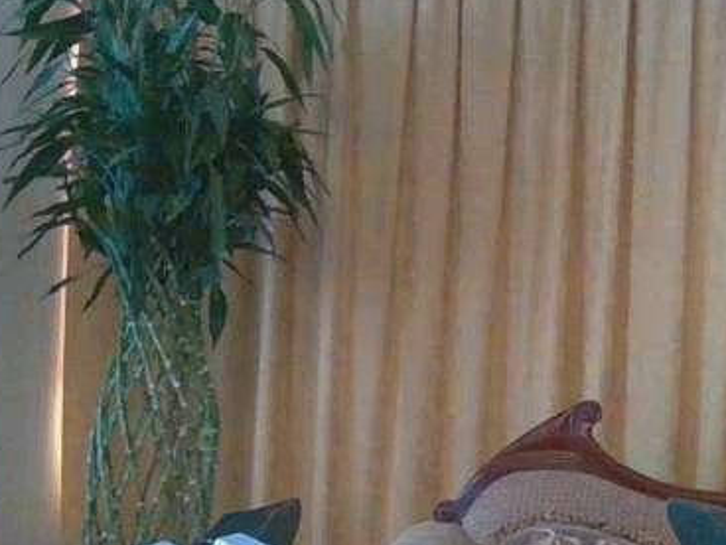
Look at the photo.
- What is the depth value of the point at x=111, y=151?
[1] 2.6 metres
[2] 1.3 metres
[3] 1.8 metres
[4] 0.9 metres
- 3
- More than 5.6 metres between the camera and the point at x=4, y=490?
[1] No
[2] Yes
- 1
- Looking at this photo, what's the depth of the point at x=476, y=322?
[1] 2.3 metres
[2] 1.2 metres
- 1
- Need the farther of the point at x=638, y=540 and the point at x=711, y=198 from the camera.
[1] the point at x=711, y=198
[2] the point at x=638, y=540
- 1
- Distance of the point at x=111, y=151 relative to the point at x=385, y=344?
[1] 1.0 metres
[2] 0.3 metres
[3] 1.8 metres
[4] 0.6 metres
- 1
